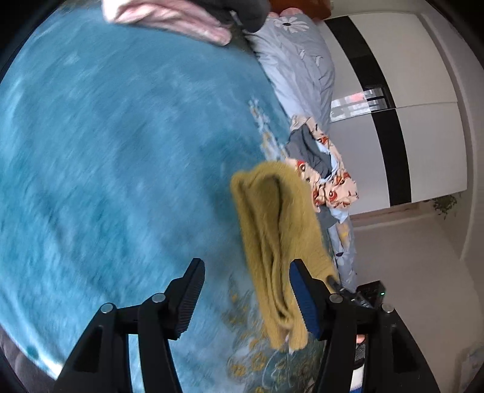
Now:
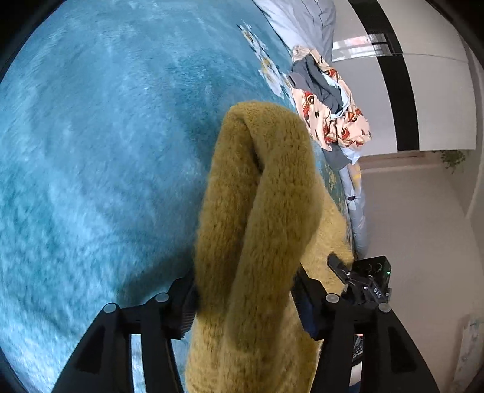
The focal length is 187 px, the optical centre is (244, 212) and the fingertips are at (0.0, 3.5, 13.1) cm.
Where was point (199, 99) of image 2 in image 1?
[216, 175]
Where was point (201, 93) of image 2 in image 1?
[218, 171]
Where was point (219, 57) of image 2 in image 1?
[230, 138]
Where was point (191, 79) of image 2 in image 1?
[212, 159]
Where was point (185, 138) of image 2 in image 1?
[208, 204]
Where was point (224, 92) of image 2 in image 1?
[232, 169]
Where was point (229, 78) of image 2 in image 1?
[237, 156]
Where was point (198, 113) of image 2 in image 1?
[216, 185]
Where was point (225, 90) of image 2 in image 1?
[233, 168]
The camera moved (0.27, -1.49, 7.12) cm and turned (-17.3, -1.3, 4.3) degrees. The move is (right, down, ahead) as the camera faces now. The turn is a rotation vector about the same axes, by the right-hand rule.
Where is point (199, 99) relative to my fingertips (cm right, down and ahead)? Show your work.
Same point in image 1: (216, 175)
Lens distortion: too large to triangulate
Estimated depth ~ 12.6 cm
Right of the camera ~ -3.6 cm
Down from the camera ~ -9.0 cm
From the fingertips = (right, down, depth) - fingertips = (-3.6, -9.0, 12.6) - (0.0, 3.5, 13.1) = (-3.6, -12.5, -0.5) cm
Between the fingers? no
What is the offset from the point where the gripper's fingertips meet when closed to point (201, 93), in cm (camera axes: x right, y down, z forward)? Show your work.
Same point in image 1: (218, 171)
Lens distortion: too large to triangulate
Estimated depth ~ 12.9 cm
Right of the camera ~ -3.5 cm
Down from the camera ~ -9.8 cm
From the fingertips = (right, down, depth) - fingertips = (-3.5, -9.8, 12.9) - (0.0, 3.5, 13.1) = (-3.5, -13.3, -0.2) cm
Between the fingers? no
